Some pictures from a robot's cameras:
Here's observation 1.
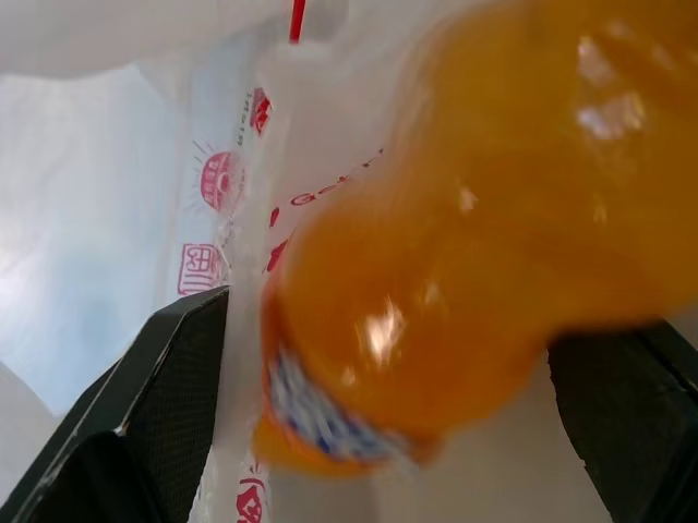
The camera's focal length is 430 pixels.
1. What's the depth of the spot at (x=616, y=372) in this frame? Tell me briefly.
Roughly 0.070 m from the viewpoint.
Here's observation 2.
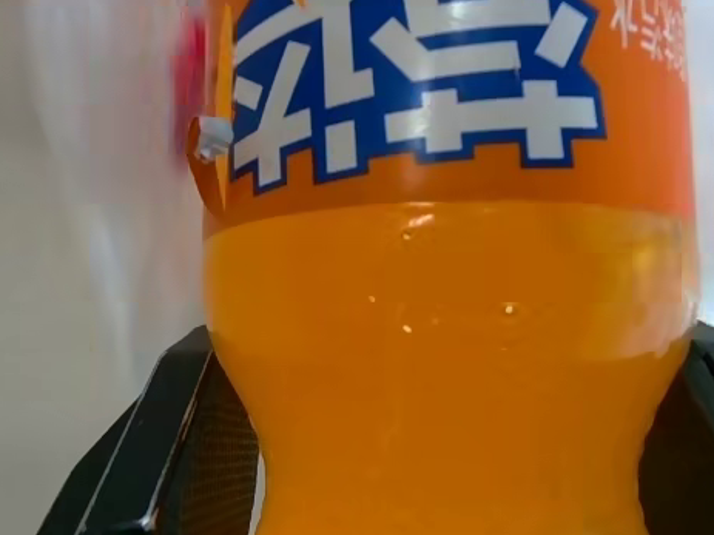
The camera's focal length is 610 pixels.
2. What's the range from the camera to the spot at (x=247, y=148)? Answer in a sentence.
It's 0.067 m away.
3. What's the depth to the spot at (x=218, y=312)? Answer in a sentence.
The depth is 0.068 m.
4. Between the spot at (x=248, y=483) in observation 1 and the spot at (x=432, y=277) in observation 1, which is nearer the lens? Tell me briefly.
The spot at (x=432, y=277) in observation 1, I think.
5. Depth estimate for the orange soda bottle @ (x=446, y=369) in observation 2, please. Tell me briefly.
Somewhere near 0.057 m.
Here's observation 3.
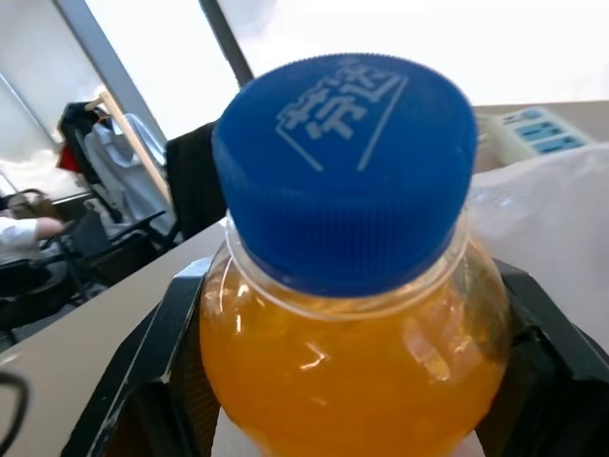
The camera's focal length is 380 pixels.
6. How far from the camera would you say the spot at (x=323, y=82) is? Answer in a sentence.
It's 0.061 m away.
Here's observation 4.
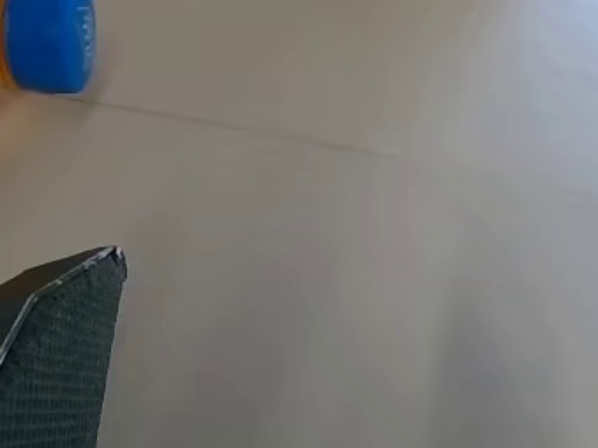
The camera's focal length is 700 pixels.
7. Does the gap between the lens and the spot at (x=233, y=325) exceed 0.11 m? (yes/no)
Yes.
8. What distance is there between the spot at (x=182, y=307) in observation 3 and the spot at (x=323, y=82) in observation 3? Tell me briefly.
Around 0.047 m.
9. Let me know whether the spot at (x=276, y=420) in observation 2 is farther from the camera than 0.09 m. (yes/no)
No.
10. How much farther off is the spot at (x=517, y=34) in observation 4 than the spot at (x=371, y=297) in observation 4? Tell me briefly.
by 0.087 m
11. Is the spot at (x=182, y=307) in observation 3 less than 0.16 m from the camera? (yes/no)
Yes.
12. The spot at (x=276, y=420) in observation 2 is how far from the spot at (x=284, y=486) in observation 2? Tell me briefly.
Best guess: 0.007 m.
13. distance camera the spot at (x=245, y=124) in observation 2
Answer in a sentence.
Its depth is about 0.067 m.
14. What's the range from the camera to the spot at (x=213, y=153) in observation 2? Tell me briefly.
Looks like 0.071 m.
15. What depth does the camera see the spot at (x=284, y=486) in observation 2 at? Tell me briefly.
Maybe 0.064 m.
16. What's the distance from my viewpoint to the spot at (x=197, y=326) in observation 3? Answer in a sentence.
It's 0.068 m away.
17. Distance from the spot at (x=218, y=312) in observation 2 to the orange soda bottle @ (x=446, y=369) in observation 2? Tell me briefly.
~0.027 m
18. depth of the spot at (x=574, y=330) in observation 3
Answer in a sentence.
Its depth is about 0.062 m.
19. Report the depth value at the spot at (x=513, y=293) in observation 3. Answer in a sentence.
That's 0.069 m.
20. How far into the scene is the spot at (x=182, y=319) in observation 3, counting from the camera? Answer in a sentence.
That's 0.066 m.
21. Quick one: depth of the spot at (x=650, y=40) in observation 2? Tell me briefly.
Somewhere near 0.064 m.
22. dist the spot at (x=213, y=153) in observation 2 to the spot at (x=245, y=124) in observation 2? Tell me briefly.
Around 0.006 m.
